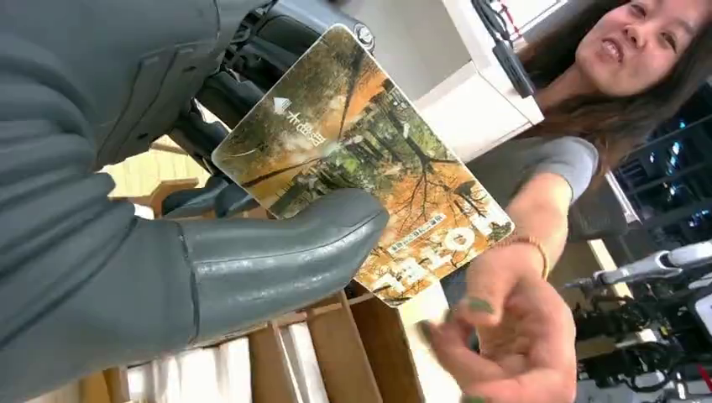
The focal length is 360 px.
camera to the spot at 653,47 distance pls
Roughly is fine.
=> approximately 53 centimeters
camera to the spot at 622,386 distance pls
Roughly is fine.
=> approximately 149 centimeters
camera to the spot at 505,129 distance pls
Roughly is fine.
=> approximately 48 centimeters
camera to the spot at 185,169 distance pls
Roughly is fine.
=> approximately 34 centimeters
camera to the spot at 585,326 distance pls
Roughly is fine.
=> approximately 168 centimeters
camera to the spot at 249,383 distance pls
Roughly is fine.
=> approximately 23 centimeters
